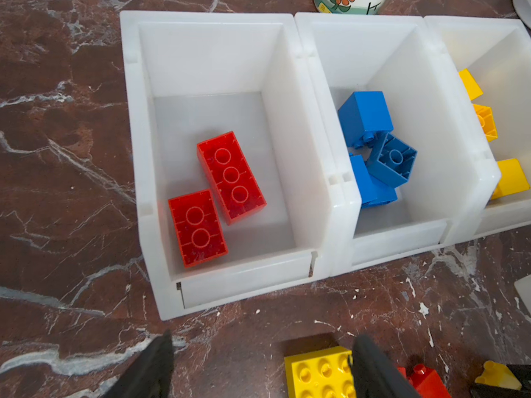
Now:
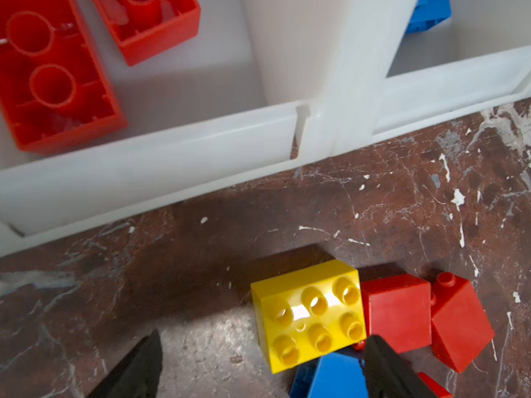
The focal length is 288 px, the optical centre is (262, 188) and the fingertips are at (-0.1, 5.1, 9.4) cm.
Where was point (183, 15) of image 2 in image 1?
[258, 207]
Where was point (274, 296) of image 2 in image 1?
[300, 362]
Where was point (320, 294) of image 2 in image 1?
[329, 364]
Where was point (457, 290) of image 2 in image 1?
[426, 377]
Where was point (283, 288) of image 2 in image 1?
[305, 358]
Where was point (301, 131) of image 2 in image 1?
[313, 263]
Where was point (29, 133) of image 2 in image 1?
[189, 259]
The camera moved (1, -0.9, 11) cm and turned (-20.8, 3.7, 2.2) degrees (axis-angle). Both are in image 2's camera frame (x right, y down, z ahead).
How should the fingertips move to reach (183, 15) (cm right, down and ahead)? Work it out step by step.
Same point in image 1: (258, 207)
Lens distortion: small, but non-square pixels can throw off triangulation
Depth: about 10.1 cm
Right of the camera: about -2.8 cm
Down from the camera: about -5.7 cm
Offset = (right, down, depth) - fingertips = (-2.8, -5.7, 10.1) - (-0.1, 5.1, 9.4) = (-2.7, -10.8, 0.7) cm
Between the fingers? no
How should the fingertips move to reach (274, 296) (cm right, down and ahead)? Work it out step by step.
Same point in image 1: (300, 362)
Lens distortion: small, but non-square pixels can throw off triangulation
Depth: about 12.4 cm
Right of the camera: about 0.5 cm
Down from the camera: about 4.4 cm
Offset = (right, down, depth) - fingertips = (0.5, 4.4, 12.4) - (-0.1, 5.1, 9.4) = (0.6, -0.7, 3.0) cm
Between the fingers? no
